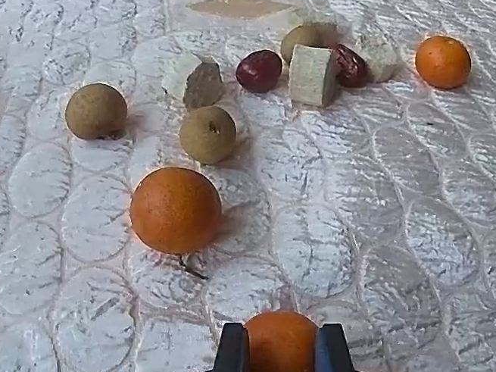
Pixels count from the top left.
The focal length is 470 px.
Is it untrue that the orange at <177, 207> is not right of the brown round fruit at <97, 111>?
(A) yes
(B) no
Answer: A
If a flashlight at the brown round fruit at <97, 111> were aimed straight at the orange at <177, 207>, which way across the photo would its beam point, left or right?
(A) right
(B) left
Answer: A
